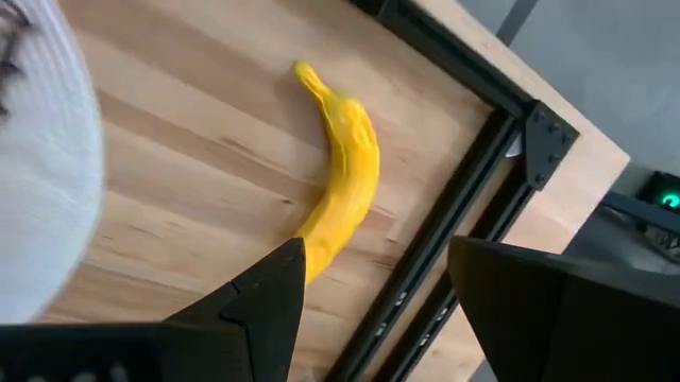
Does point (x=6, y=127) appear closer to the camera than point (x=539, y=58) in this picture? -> yes
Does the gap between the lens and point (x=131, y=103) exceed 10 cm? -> yes
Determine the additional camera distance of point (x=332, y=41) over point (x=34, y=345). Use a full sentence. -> Point (x=332, y=41) is more remote from the camera than point (x=34, y=345) by 20.5 cm.
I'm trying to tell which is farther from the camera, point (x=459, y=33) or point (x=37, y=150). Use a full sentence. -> For point (x=459, y=33) versus point (x=37, y=150), the deeper object is point (x=459, y=33).
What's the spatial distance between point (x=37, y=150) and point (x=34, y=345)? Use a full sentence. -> Going straight from point (x=37, y=150) to point (x=34, y=345) covers 24.0 cm.
